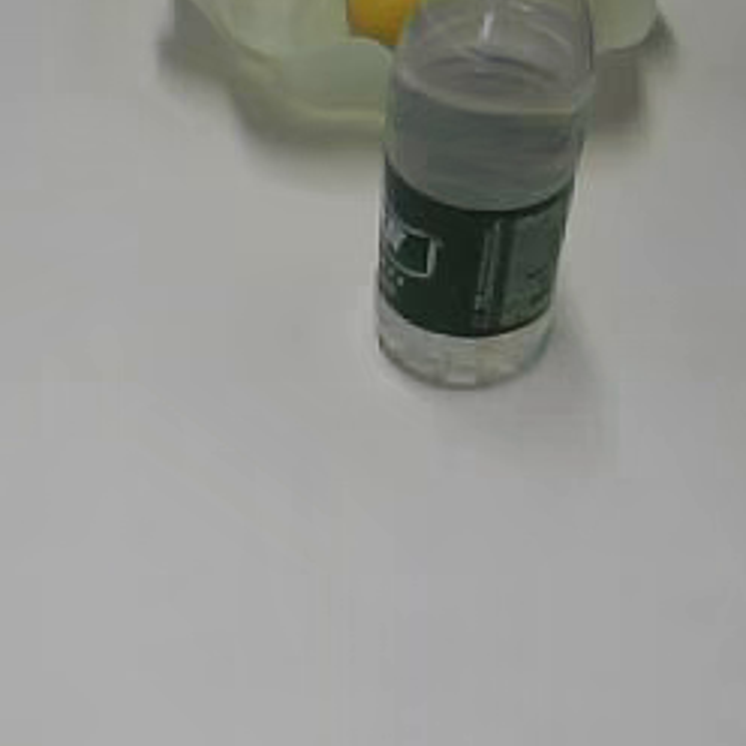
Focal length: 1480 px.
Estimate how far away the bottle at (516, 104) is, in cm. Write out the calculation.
Actual span ≈ 5.5 cm
Opposite edges: (393, 87), (587, 114)
Span in pixels = √((587 − 393)² + (114 − 87)²) = 196 px
Distance = focal length × actual span / span in pixels = 1480 × 5.5 / 196 = 41.5 cm
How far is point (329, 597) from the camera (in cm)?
43.3
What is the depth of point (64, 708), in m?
0.406
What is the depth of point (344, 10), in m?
0.626
